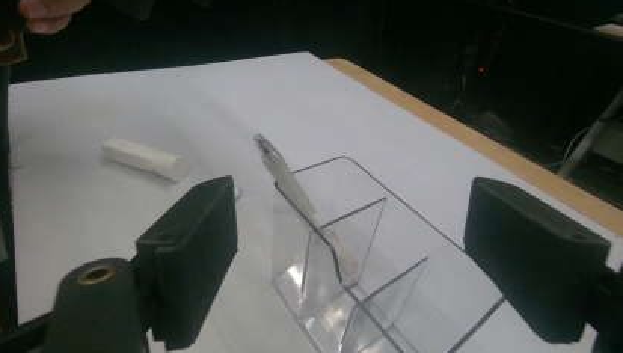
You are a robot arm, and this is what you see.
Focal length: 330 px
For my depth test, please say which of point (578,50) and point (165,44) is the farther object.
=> point (578,50)
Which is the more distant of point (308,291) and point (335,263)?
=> point (308,291)
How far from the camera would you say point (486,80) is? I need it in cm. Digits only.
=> 196.2
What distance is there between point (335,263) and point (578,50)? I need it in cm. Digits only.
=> 188.9
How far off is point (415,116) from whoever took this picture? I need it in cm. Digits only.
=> 52.3
